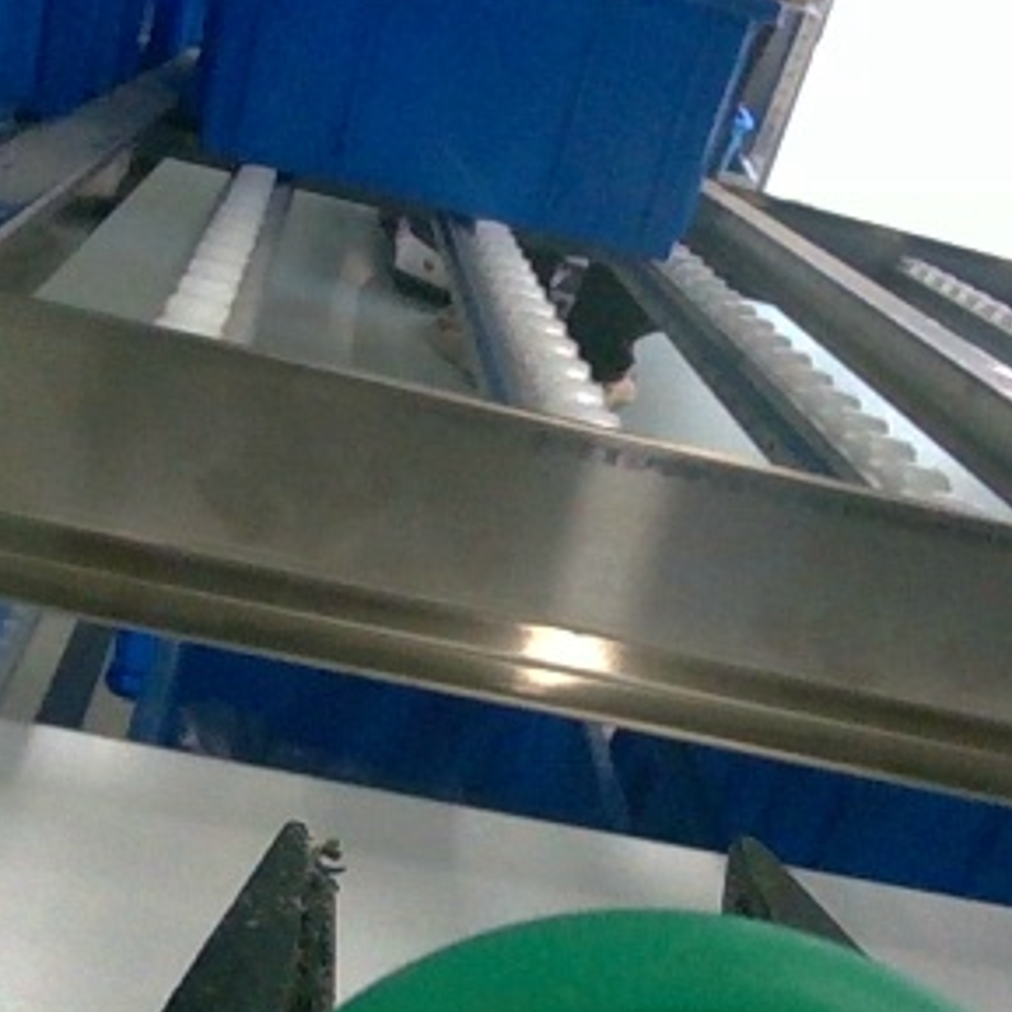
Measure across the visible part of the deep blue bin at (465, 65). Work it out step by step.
Physical span ~ 32.4 cm
Endpoints: (213, 2), (719, 129)
Span in pixels = sqrt((719 - 213)**2 + (129 - 2)**2) = 522 px
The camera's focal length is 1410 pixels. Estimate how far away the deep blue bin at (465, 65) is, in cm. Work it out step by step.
Depth = focal length * physical span / span in pixels = 1410 * 32.4 / 522 = 87.5 cm
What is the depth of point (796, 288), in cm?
95.3
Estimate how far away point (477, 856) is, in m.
0.516
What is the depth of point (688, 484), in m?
0.426
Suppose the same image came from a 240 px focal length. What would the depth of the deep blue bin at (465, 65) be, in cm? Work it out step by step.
Depth = focal length * physical span / span in pixels = 240 * 32.4 / 522 = 14.9 cm
